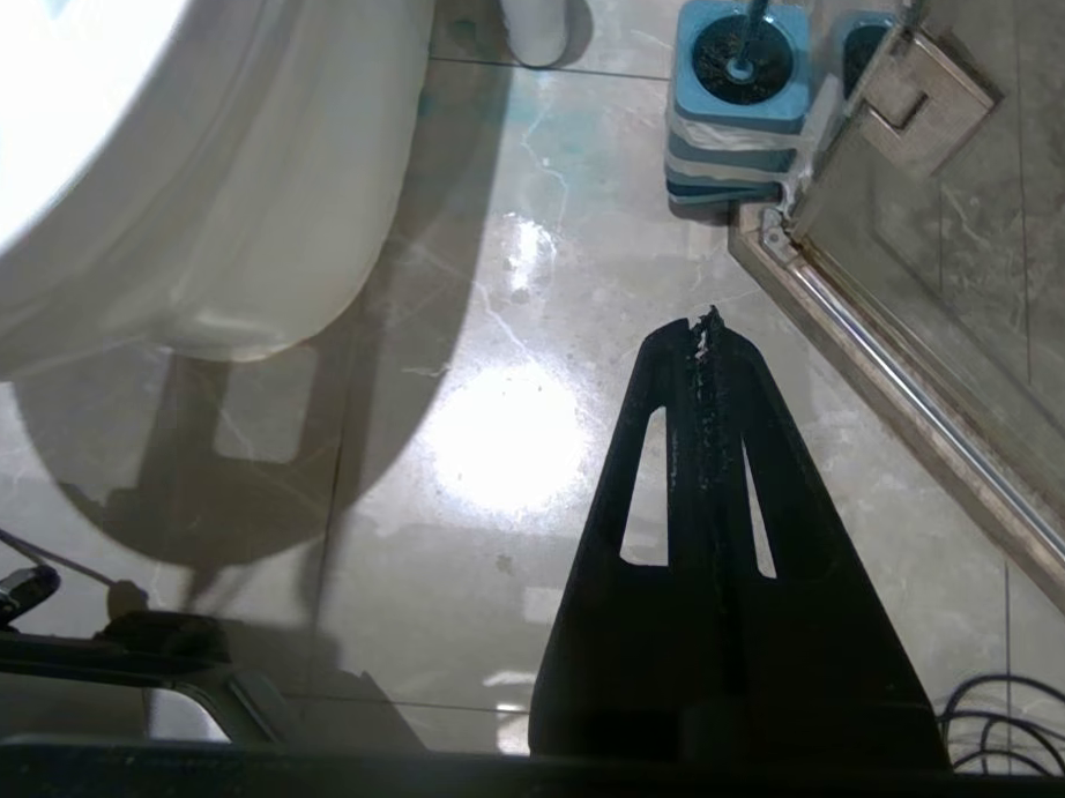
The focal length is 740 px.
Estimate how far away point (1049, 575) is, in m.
0.554
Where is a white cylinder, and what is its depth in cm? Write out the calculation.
Position in the image: (529, 13)
Endpoints: (504, 17), (565, 16)
Size in pixels = √((565 - 504)² + (17 - 16)²) = 61 px
Real size ≈ 5.5 cm
Depth = focal length · real size / size in pixels = 740 · 5.5 / 61 = 66.7 cm
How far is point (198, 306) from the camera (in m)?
0.351
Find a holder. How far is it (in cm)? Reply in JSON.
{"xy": [732, 113], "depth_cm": 53.2}
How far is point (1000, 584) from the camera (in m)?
0.586
